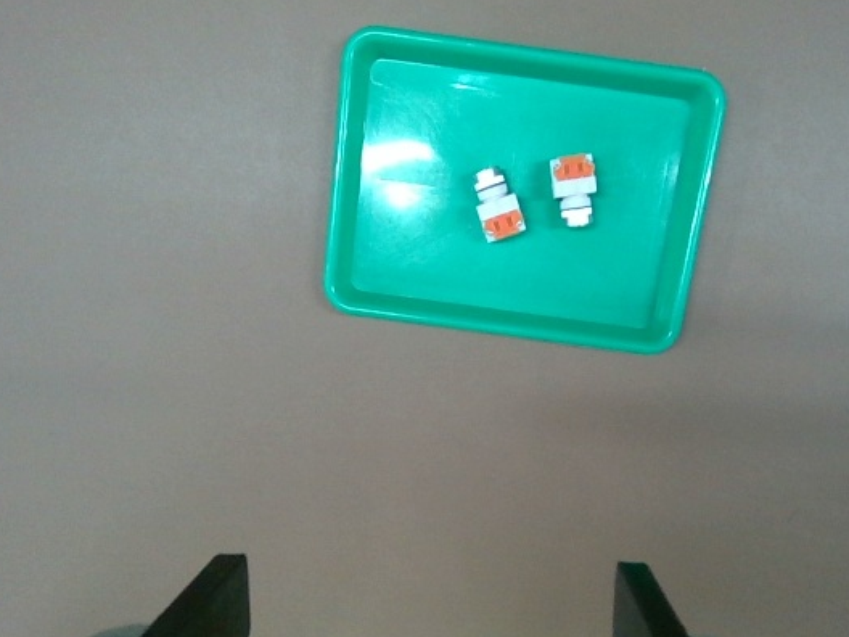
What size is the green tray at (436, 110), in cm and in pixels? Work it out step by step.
True span ≈ 33.5 cm
Edge pixels: (335, 166), (702, 216)
Span in the image = √((702 − 335)² + (216 − 166)²) = 370 px
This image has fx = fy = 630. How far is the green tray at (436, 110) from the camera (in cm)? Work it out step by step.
Depth = focal length × true span / span in the image = 630 × 33.5 / 370 = 57.0 cm
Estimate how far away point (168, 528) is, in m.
0.67
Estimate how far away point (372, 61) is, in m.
0.56
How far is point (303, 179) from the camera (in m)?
0.59
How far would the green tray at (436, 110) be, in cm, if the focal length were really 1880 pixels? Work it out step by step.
Depth = focal length × true span / span in the image = 1880 × 33.5 / 370 = 170.2 cm
